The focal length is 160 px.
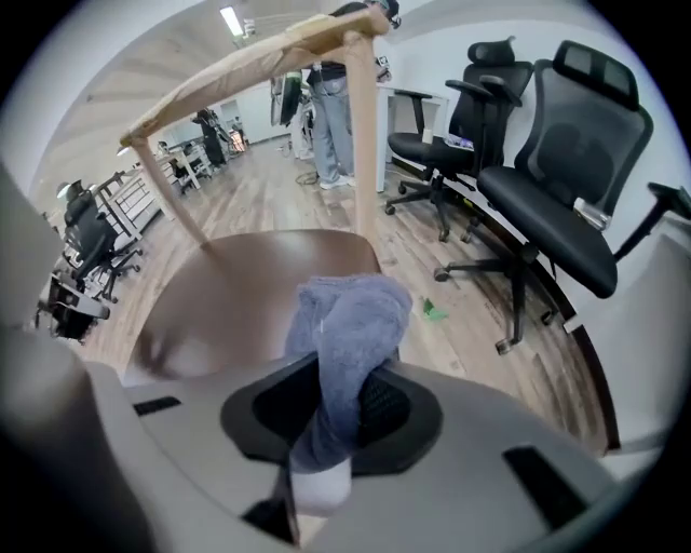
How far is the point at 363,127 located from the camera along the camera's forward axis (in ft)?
0.42

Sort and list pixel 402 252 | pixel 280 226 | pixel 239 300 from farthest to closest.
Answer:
pixel 280 226
pixel 402 252
pixel 239 300

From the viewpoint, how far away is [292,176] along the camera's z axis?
160.1 centimetres

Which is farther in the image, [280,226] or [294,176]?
[294,176]

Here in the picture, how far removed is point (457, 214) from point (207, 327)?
136.9 centimetres

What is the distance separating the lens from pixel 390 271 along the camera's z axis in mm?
716

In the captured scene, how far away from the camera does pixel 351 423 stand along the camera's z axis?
83 millimetres

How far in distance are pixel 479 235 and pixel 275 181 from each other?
1875mm

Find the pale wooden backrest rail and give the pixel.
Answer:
[259, 63]

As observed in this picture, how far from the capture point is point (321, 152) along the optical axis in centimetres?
106.6

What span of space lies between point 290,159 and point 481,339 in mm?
2938

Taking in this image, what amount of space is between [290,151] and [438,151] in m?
3.00

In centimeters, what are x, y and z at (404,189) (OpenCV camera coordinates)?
(51.3, -68.5, 113.0)

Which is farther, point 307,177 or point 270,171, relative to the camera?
point 270,171

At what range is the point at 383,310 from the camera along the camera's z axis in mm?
90

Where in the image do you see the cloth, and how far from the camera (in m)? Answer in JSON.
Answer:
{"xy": [346, 320], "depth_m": 0.089}

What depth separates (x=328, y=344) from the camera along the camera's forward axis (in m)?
0.08

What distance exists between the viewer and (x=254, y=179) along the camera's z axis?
1745 mm

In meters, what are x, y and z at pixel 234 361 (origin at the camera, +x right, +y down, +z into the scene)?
(-0.110, 0.089, 0.145)
